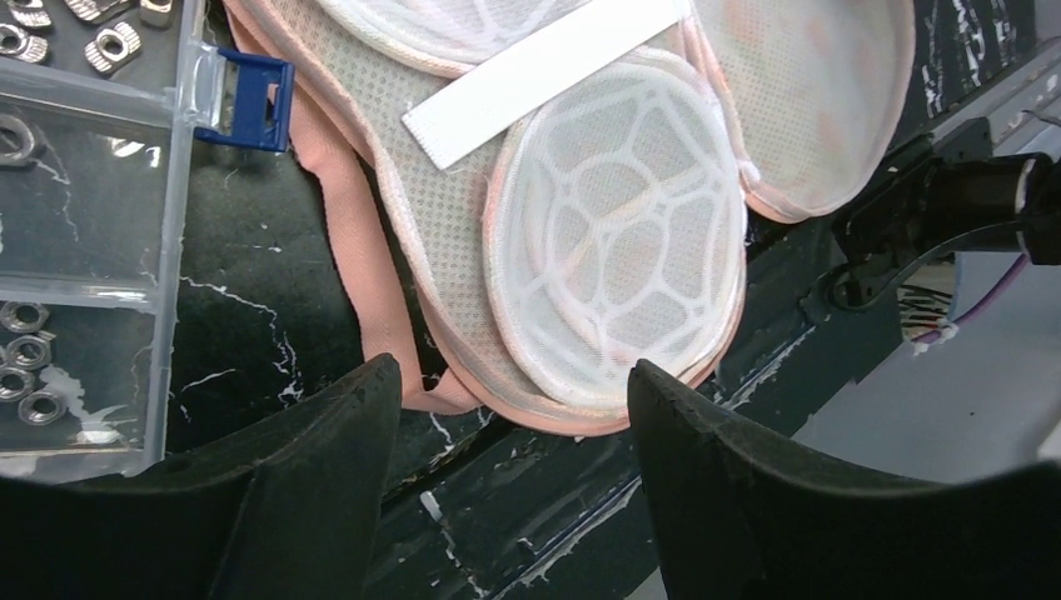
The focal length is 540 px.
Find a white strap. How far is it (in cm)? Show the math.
Location: (544, 75)
Edge pixels: (531, 33), (566, 89)
Size in pixels = √((566 - 531)² + (89 - 33)²) = 66 px
Real size ≈ 2.2 cm
Distance = focal length × real size / size in pixels = 540 × 2.2 / 66 = 18.0 cm
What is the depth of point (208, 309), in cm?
17.7
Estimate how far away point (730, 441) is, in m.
0.087
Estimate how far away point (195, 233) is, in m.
0.173
